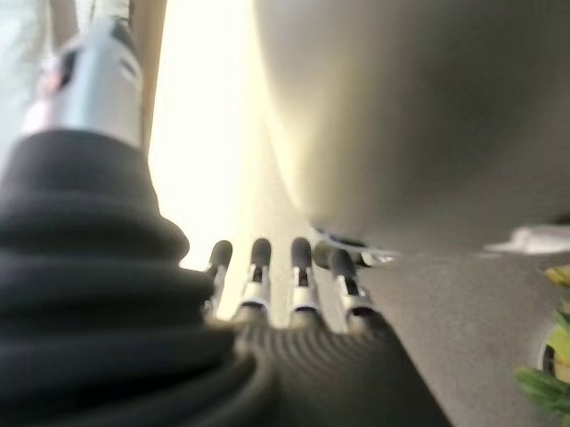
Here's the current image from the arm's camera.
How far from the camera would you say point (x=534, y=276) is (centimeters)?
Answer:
Roughly 57.2 cm.
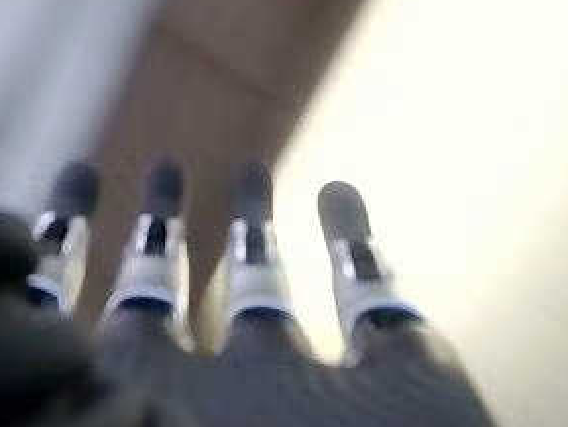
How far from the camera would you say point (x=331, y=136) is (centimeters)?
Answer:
Roughly 45.1 cm.
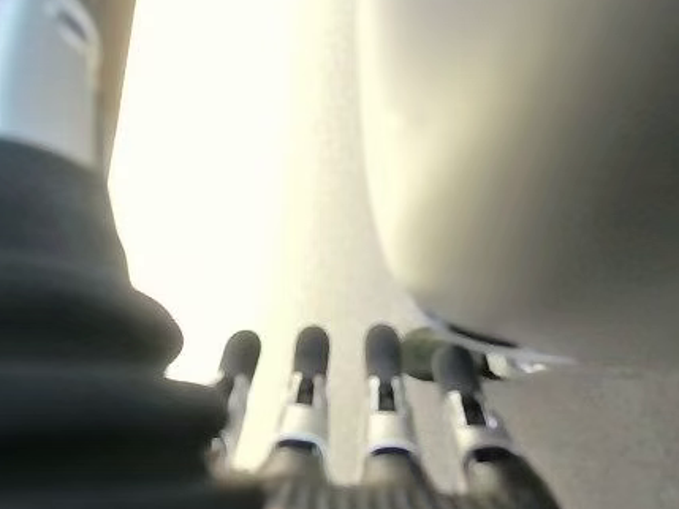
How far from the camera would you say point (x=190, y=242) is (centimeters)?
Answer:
Roughly 65.1 cm.
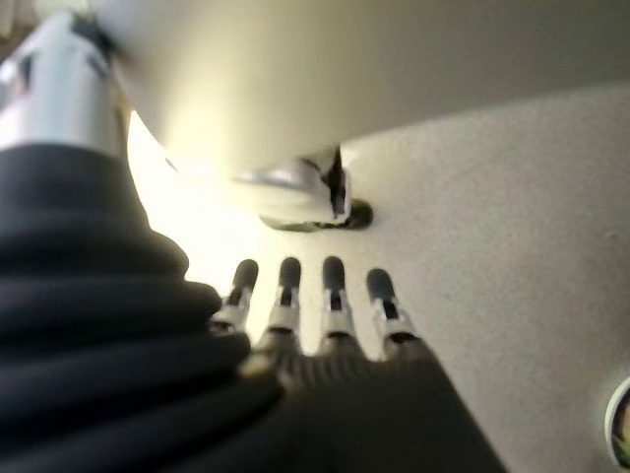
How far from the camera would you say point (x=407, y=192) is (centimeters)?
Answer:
Roughly 50.5 cm.
